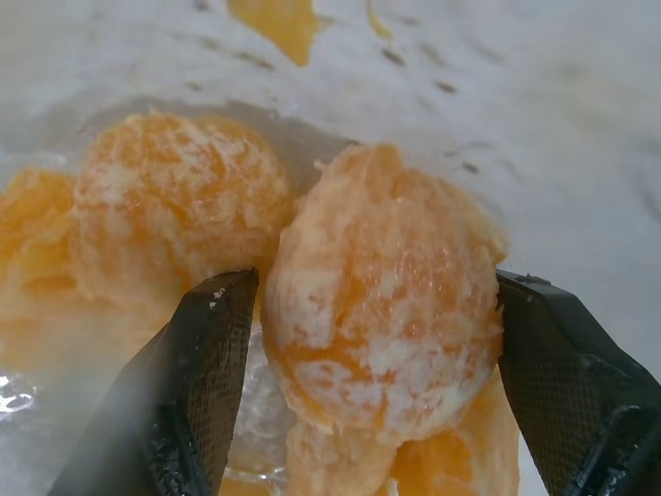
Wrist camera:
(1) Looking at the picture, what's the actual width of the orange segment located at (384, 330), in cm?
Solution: 5 cm
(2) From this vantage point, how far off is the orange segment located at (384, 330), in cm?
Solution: 7 cm
